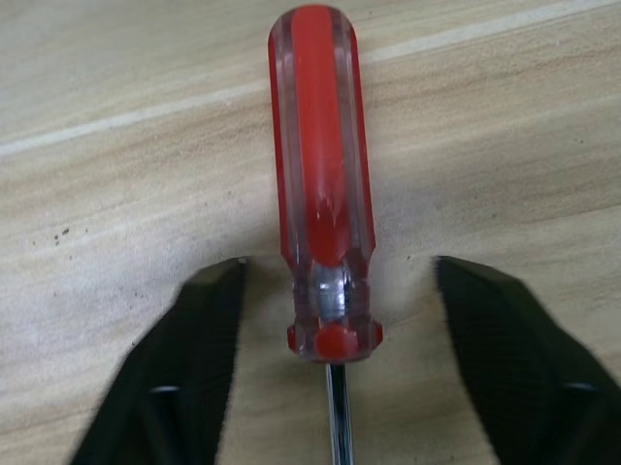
Query: Along the viewing direction, how far away is the surface at column 203, row 232?
A. 0.027 meters
B. 0.054 meters
C. 0.108 meters
Result: C
Query: Could you work out the distance between the surface at column 376, row 21 and the surface at column 282, row 31?
A. 0.035 meters
B. 0.019 meters
Result: A
Query: How long would a straight line from the surface at column 421, row 222 to the surface at column 194, row 30 be?
A. 0.149 meters
B. 0.089 meters
Result: B
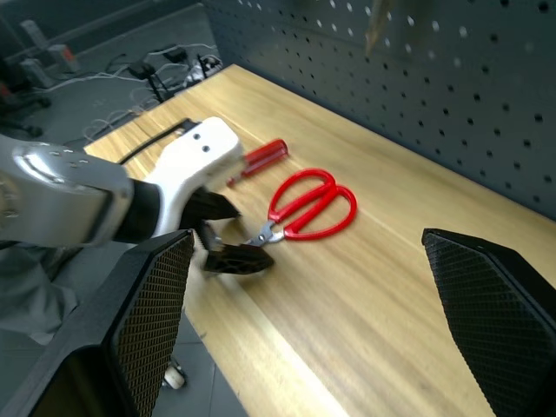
Query: Along the viewing direction, how far away is the surface at column 469, row 28?
A. 0.129 meters
B. 0.063 meters
C. 0.266 meters
Result: C
Query: Could you work out the distance between the surface at column 48, row 200 and the surface at column 109, row 184?
A. 0.038 meters
B. 0.018 meters
Result: A
Query: How long would a straight line from the surface at column 489, row 276 to the surface at column 25, row 183 be?
A. 0.224 meters
B. 0.472 meters
Result: A
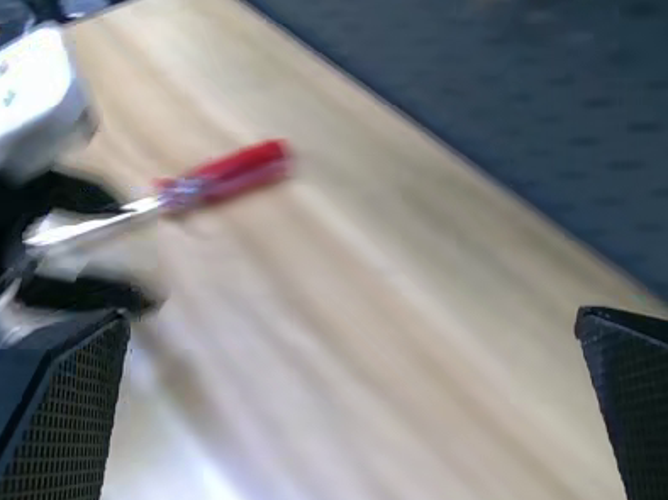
Query: Along the viewing direction, how far away is the surface at column 117, row 229?
A. 0.410 meters
B. 0.286 meters
Result: A
Query: Could you work out the distance between the surface at column 117, row 229 and the surface at column 495, row 316?
A. 0.230 meters
B. 0.451 meters
C. 0.117 meters
Result: A
Query: How long would a straight line from the surface at column 133, row 290 to the surface at column 292, row 26 be?
A. 2.378 meters
B. 1.204 meters
C. 0.309 meters
D. 0.610 meters
Result: C
